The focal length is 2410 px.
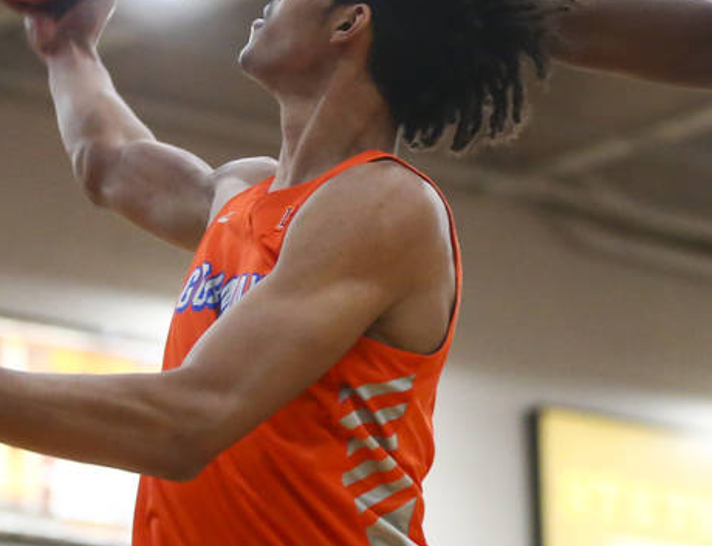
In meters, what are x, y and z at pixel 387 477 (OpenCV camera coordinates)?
(0.04, 0.27, 3.16)

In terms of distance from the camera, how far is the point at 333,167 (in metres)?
3.26

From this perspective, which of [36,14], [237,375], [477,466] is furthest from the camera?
[477,466]

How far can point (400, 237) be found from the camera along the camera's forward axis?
10.1 feet

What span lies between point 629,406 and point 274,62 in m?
14.8

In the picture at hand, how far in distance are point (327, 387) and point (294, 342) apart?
18cm

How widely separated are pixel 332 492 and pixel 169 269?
510 inches

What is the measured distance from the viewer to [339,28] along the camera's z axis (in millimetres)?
3339

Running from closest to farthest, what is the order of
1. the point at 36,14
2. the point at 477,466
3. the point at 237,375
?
the point at 237,375
the point at 36,14
the point at 477,466

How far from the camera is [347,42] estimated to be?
3335 millimetres

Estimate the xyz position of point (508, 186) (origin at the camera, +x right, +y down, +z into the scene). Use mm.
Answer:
(1106, -629, 17475)

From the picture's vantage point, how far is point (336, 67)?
334 centimetres

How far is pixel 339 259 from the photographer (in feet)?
9.89

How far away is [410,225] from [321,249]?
0.14 meters

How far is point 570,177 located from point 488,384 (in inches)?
70.2

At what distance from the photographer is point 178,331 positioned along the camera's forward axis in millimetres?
3281

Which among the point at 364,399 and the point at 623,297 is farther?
the point at 623,297

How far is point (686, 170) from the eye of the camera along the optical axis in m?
18.8

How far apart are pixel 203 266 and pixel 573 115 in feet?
46.6

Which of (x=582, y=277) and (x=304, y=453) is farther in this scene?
(x=582, y=277)

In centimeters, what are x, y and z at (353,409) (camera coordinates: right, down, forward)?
(0, 18, 312)

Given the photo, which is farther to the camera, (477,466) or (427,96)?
(477,466)

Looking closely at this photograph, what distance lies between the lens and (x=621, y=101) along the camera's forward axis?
17.1 meters
